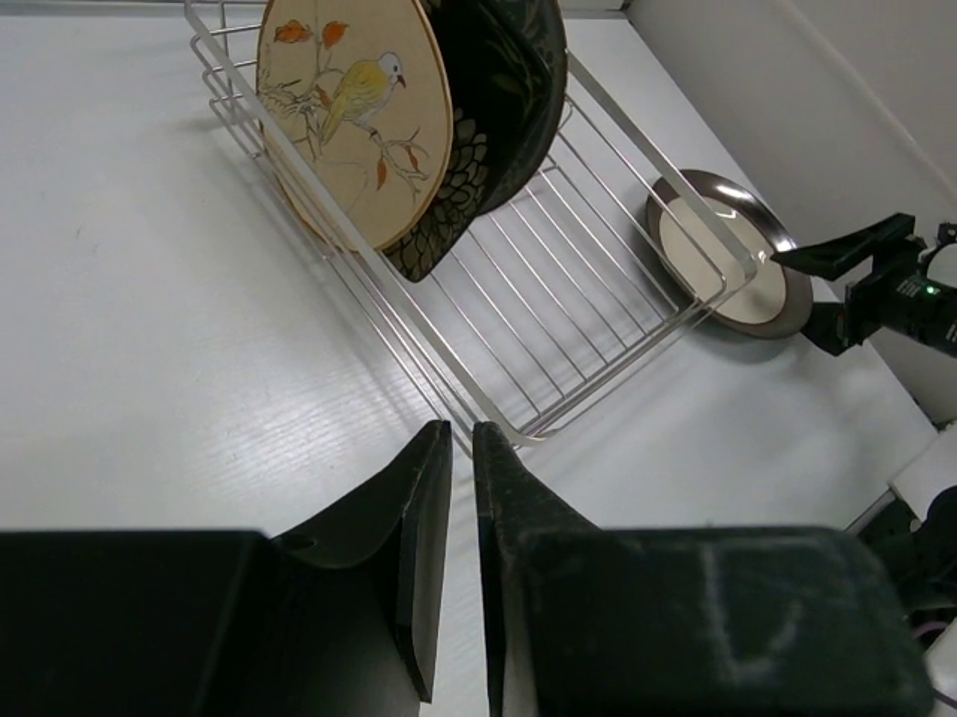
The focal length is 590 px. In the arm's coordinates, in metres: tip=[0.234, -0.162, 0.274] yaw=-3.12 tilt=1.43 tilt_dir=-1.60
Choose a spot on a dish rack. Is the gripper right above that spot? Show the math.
Dish rack: pixel (554, 299)
Spot straight below the gripper: (324, 593)
Offset right in the image ≈ 0.174 m
Offset up in the image ≈ 0.267 m
Image right, in the arm's axes = (cos(yaw), sin(yaw)) = (cos(-3.12), sin(-3.12)) = (-1.000, -0.022)
Image up, in the arm's axes = (-sin(yaw), cos(yaw)) = (0.022, -1.000)
Move = offset right × image right + offset up × image up = 0.174 × (-1.000, -0.022) + 0.267 × (0.022, -1.000) = (-0.168, -0.271) m
Goal = tip + move = (0.234, -0.162) + (-0.168, -0.271) = (0.066, -0.433) m
Distance to move = √((-0.168)² + (-0.271)²) = 0.319 m
Lined up (within 0.02 m)? 0.319 ≥ 0.02, so no
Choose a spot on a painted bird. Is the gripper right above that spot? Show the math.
Painted bird: pixel (367, 85)
Spot straight below the gripper: (324, 593)
Offset right in the image ≈ -0.030 m (measured parallel to the ground, though from here the point appears right of the landing spot)
Offset up in the image ≈ 0.300 m
Image right, in the arm's axes = (cos(yaw), sin(yaw)) = (cos(-3.12), sin(-3.12)) = (-1.000, -0.022)
Image up, in the arm's axes = (-sin(yaw), cos(yaw)) = (0.022, -1.000)
Move = offset right × image right + offset up × image up = -0.030 × (-1.000, -0.022) + 0.300 × (0.022, -1.000) = (0.037, -0.299) m
Goal = tip + move = (0.234, -0.162) + (0.037, -0.299) = (0.271, -0.461) m
Distance to move = √(0.037² + (-0.299)²) = 0.301 m
Lined up (within 0.02 m)? 0.301 ≥ 0.02, so no
